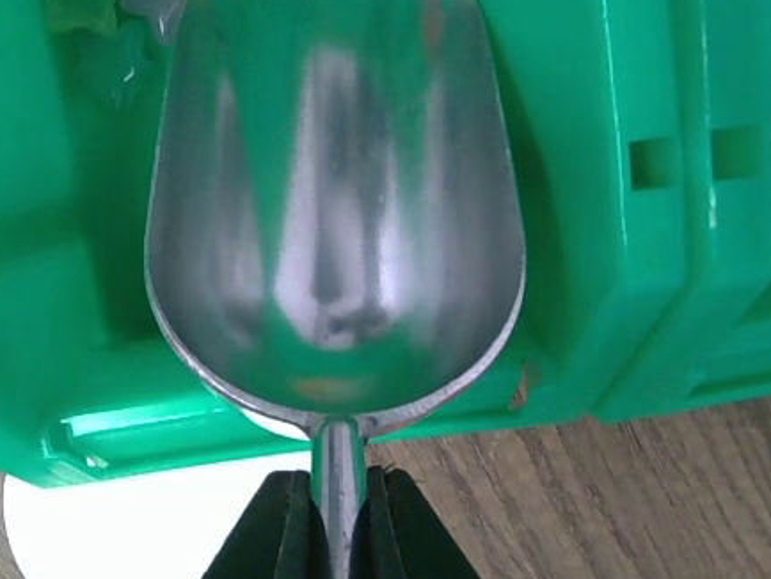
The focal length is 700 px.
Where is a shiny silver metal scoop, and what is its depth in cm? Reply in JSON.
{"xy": [338, 249], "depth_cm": 11.3}
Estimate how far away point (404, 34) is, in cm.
12.9
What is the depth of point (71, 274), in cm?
15.1
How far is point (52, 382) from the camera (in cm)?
13.7
